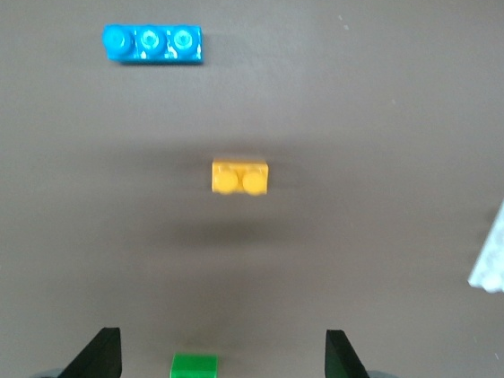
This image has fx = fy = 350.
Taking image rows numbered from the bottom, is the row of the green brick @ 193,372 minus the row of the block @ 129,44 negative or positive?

negative

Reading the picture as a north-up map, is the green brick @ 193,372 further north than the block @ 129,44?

no

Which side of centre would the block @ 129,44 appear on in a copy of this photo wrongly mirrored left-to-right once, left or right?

right

